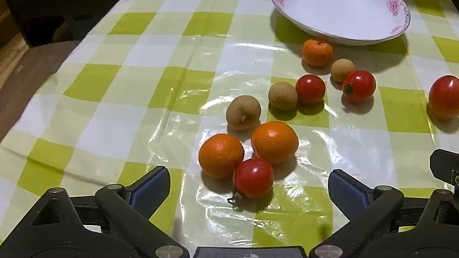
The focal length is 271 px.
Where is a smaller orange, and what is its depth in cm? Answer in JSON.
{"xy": [318, 52], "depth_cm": 26.1}
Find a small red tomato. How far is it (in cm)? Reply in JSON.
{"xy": [253, 177], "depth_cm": 17.5}
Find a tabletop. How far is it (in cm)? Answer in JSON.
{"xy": [114, 97], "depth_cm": 24.8}
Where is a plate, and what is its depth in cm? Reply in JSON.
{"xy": [392, 5], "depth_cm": 31.5}
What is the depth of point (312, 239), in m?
0.169
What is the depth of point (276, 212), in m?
0.182
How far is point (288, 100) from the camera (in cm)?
22.9
